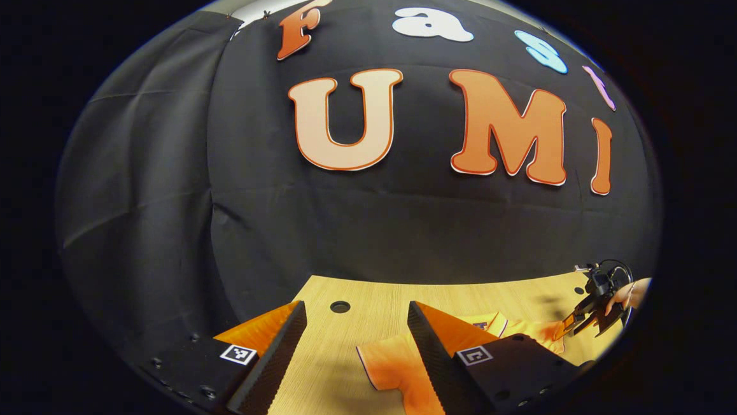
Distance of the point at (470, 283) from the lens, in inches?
Around 22.7 in
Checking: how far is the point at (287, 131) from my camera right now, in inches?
Around 22.1 in
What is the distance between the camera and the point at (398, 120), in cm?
Around 46.6 cm
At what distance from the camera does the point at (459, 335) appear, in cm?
Around 8.6 cm
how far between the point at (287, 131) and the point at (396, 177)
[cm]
Around 37.1 cm
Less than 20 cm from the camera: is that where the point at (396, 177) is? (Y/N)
N
